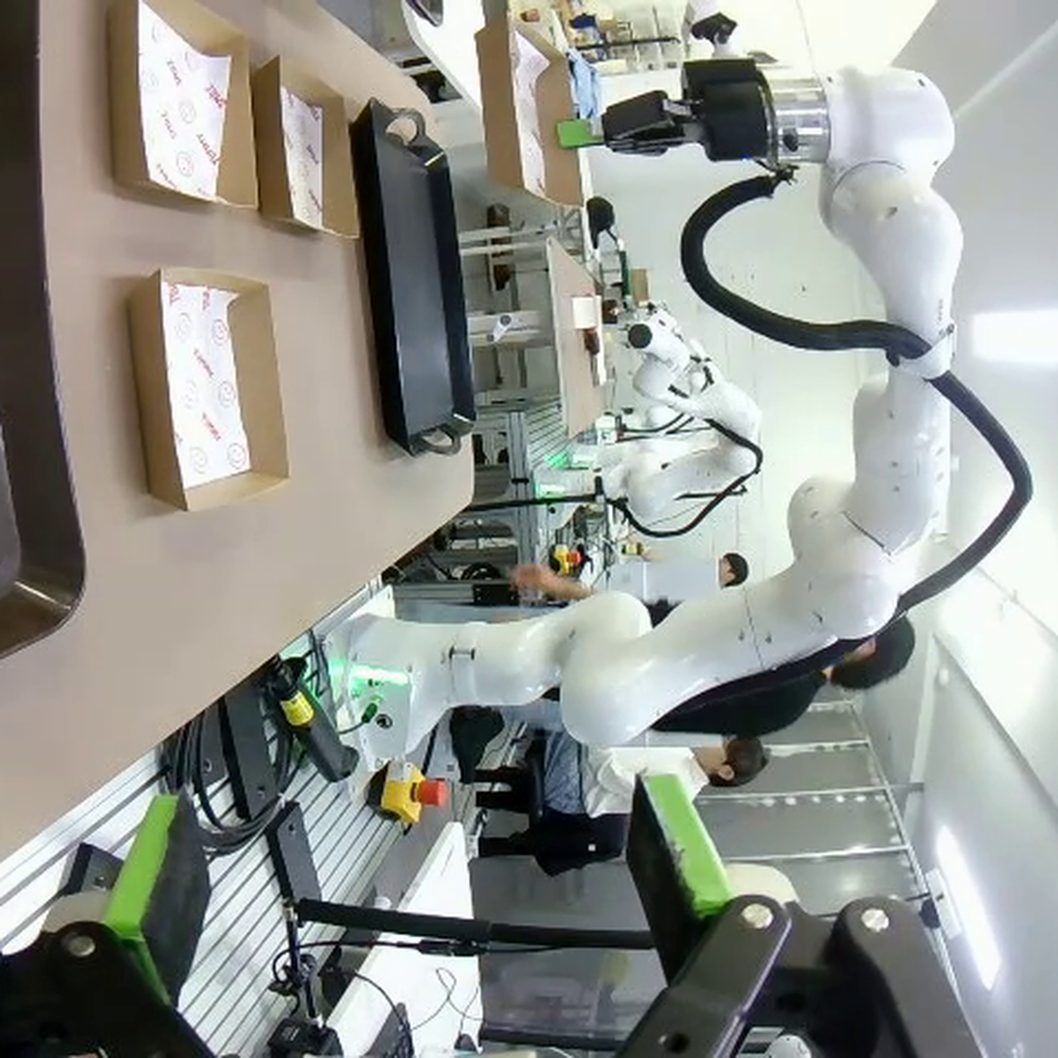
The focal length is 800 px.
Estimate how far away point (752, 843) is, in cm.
416.6
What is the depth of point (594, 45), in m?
3.83
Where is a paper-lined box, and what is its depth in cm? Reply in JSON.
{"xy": [203, 325], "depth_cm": 51.2}
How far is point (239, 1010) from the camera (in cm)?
74.1
